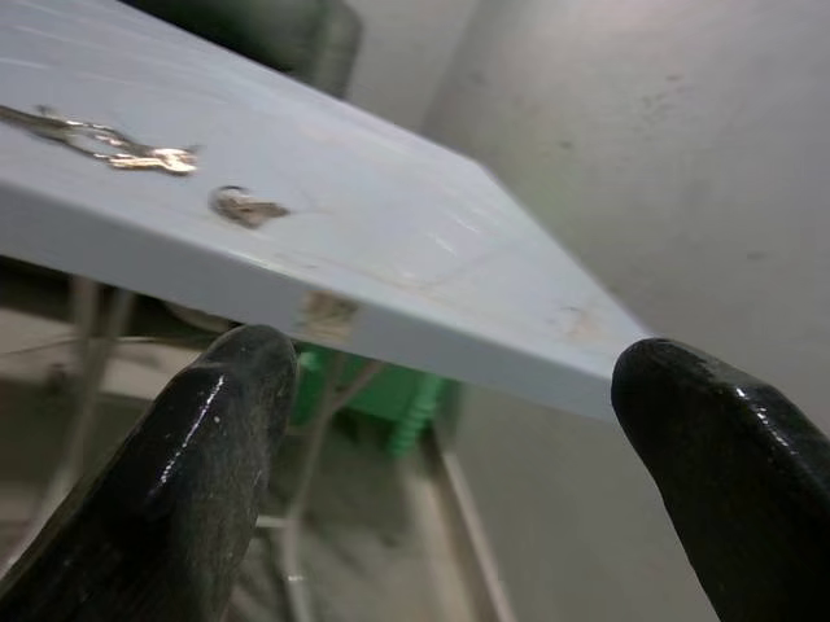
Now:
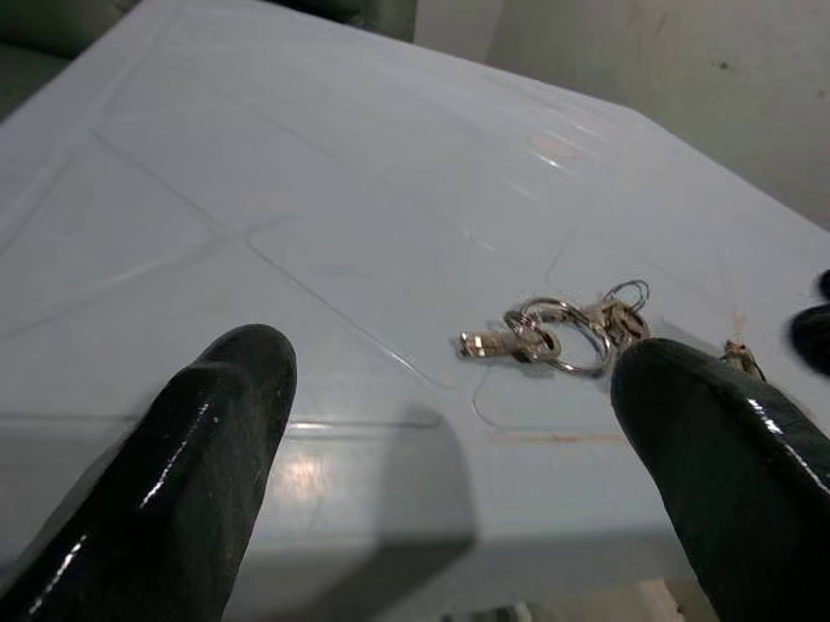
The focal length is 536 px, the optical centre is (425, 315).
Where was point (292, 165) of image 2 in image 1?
[35, 55]
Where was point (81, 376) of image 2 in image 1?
out of view
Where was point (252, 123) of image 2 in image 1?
[31, 36]
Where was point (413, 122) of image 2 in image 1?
[202, 87]
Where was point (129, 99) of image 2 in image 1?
out of view
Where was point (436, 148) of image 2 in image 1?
[200, 99]
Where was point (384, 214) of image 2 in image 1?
[82, 90]
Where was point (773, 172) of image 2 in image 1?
[588, 231]
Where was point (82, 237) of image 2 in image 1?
out of view
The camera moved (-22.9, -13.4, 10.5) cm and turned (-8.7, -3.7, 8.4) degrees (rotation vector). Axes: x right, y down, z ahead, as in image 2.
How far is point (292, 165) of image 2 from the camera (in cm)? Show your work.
In image 1: (35, 55)
Lens distortion: small
Without the rotation = (35, 55) rotated by (8.7, 3.7, -8.4) degrees = (17, 24)
Shift in x = 17 - 292 = -275 px
Pixels from centre = 17 - 425 = -408 px
Depth = (focal length · move right - pixels from centre · move ahead) / shift = (536 · (-22.9) - (-408) · 10.5) / (-275) = (-12274.4 - (-4284)) / (-275) = -7990.4 / (-275) = 29.1 cm
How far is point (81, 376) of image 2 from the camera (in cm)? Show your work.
In image 1: out of view, so can't triangulate
Estimated depth ≈ 12.9 cm
